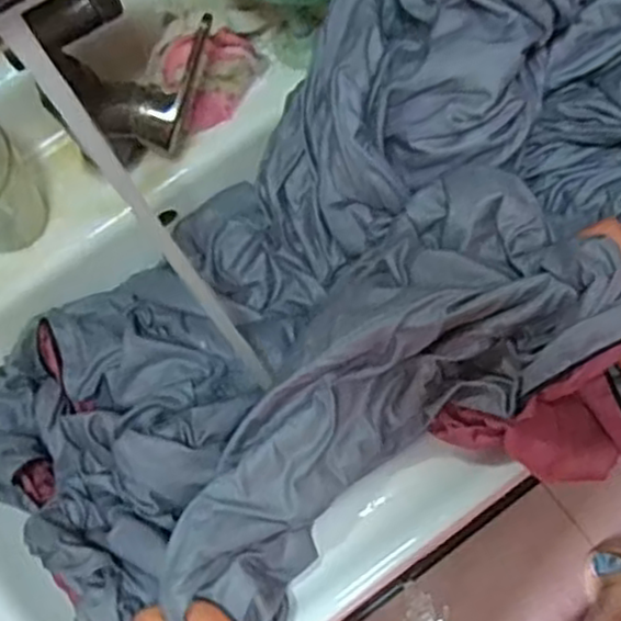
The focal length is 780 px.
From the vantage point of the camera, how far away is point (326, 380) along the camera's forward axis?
0.501 metres

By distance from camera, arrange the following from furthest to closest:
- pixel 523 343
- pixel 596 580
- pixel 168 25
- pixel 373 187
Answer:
1. pixel 596 580
2. pixel 168 25
3. pixel 373 187
4. pixel 523 343

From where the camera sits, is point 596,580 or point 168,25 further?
point 596,580

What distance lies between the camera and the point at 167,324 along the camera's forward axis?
0.619m

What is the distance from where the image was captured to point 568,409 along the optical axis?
45.8 cm

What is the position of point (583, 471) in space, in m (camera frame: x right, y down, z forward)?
(0.168, 0.099, 0.458)

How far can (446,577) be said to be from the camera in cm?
120.4

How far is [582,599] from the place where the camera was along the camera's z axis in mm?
1149

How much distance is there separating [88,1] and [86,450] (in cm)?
30.0

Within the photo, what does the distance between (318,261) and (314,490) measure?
0.183 m

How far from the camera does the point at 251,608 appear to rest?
472 mm

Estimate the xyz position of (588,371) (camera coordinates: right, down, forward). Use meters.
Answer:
(0.153, 0.034, 0.413)

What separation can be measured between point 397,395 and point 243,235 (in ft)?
0.646

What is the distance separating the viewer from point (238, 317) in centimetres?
62.4

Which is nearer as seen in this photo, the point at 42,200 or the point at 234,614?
the point at 234,614

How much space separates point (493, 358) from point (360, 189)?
0.469ft

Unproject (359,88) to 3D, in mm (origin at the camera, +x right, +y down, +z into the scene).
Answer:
(34, -139, 512)

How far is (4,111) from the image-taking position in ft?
2.017

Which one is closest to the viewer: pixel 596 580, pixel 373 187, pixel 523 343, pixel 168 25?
pixel 523 343

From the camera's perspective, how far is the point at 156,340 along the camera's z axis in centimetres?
60.1

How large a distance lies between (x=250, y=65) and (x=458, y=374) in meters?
0.304

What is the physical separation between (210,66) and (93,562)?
1.217 feet

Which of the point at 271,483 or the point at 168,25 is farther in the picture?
the point at 168,25
